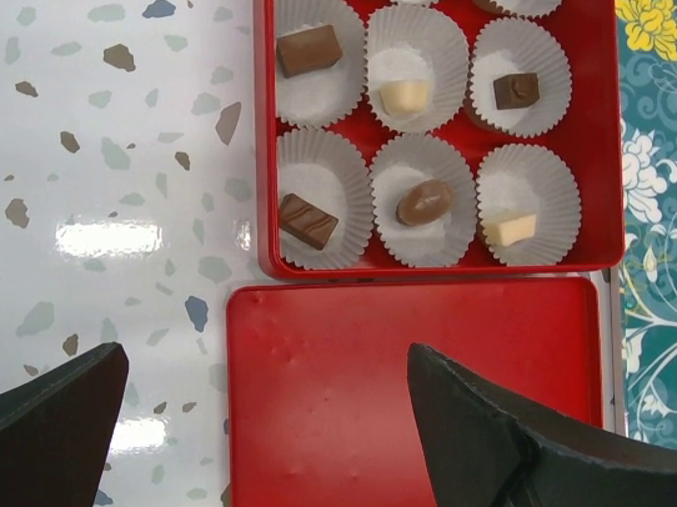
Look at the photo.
is the red box near (585, 137) farther than 0.18 m from the gripper fingertips, measured straight-line? Yes or no?
Yes.
which is closer to the gripper's fingertips, the brown bar near (301, 219) or the red lid near (331, 486)? give the object's name.
The brown bar.
From the gripper, is the oval brown chocolate near (426, 202) toward the left or right edge of the image?
Right.
If the camera-carrying gripper advances 0.4 m, do the fingertips travel past the point even with the oval brown chocolate near (426, 202)? Yes or no?
Yes.
Does the red lid near (331, 486) need to move down or up in the image so that it reaches the oval brown chocolate near (426, 202)?
Up.
